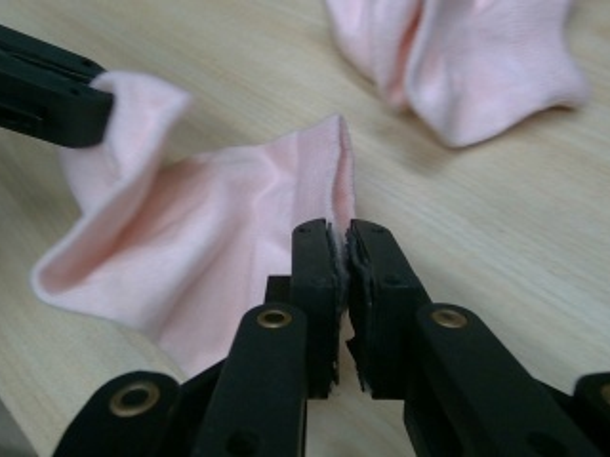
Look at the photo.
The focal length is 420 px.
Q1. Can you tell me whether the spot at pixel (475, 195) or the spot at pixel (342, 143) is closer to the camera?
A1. spot at pixel (342, 143)

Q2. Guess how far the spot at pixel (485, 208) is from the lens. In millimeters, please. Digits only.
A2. 139

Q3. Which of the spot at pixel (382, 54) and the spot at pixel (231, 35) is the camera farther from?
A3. spot at pixel (231, 35)

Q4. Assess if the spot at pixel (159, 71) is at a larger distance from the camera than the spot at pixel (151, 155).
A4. Yep.

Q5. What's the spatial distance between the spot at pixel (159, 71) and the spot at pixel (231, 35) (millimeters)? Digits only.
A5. 39

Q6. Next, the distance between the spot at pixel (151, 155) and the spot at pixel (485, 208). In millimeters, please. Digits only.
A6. 106

